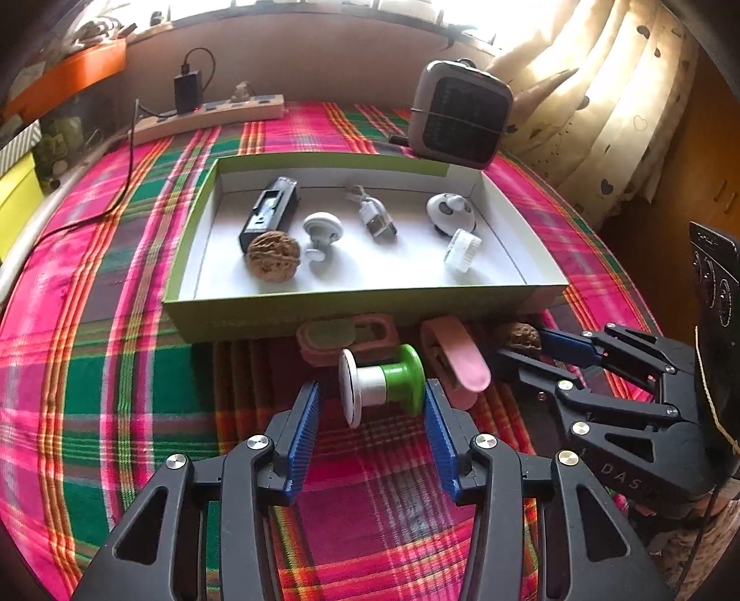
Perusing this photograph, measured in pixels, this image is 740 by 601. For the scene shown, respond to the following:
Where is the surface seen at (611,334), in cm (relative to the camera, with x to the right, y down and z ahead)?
(15.9, 1.3, 13.8)

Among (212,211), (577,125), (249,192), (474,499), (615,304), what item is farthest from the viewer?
(577,125)

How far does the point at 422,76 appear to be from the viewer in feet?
0.77

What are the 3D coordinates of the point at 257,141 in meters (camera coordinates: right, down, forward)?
(-0.133, -0.205, 0.273)

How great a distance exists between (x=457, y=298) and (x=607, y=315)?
0.21m

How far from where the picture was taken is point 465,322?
17.2 cm

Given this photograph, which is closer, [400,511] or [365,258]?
[400,511]

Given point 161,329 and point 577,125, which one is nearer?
point 161,329

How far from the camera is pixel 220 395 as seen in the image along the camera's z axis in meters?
0.12

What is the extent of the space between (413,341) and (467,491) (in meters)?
0.10

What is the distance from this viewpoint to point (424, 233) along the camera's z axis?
21.3 cm

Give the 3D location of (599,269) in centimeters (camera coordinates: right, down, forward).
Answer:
(28.4, -5.6, 26.7)

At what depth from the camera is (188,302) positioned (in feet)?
0.34

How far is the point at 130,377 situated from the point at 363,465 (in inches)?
5.16

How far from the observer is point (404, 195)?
23.9 centimetres

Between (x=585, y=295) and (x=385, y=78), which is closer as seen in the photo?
(x=585, y=295)

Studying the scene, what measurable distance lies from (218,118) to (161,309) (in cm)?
33.6

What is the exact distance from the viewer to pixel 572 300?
21.5cm

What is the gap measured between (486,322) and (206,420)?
173 millimetres

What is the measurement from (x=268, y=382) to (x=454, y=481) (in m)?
0.10

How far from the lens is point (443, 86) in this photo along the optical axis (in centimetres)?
23.1

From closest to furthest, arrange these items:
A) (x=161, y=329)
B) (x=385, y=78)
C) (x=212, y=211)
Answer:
(x=161, y=329) < (x=212, y=211) < (x=385, y=78)

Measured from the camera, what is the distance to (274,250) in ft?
0.47
